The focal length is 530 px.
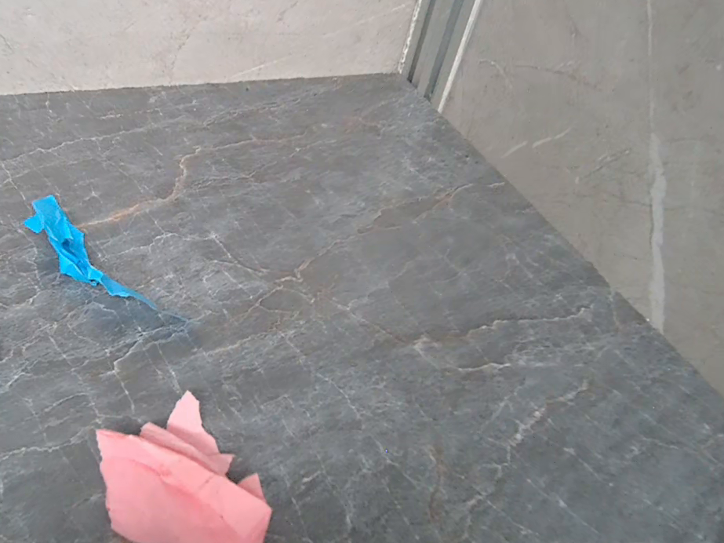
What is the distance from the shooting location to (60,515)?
16.0 cm

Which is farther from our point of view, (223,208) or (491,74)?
(491,74)

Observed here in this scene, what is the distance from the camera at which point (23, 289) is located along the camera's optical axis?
22.5 cm

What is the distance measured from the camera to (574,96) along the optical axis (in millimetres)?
417

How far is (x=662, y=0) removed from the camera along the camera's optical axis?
0.37 metres

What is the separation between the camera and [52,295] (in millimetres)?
226

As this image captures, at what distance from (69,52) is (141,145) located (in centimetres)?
12.1

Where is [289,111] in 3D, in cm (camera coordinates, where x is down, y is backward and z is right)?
(-11.3, -40.5, -5.8)

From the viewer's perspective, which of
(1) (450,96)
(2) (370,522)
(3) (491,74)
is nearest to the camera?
(2) (370,522)

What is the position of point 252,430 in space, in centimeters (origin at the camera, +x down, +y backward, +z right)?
(6.0, -20.6, -4.5)

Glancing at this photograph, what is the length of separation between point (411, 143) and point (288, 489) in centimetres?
27.0

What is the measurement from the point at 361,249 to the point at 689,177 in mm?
186

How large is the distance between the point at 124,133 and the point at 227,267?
145mm

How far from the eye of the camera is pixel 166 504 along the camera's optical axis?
157mm

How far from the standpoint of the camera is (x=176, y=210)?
0.29 metres

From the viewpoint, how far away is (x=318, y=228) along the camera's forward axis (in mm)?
310

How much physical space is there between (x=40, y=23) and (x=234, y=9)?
14.9cm

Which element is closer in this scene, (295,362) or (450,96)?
(295,362)

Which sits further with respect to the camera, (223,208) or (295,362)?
(223,208)

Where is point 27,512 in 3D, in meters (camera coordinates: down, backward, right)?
(0.080, -0.157, -0.115)

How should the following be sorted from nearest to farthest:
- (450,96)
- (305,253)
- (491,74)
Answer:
(305,253) < (491,74) < (450,96)

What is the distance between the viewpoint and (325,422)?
0.717 ft

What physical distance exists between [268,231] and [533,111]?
0.24m
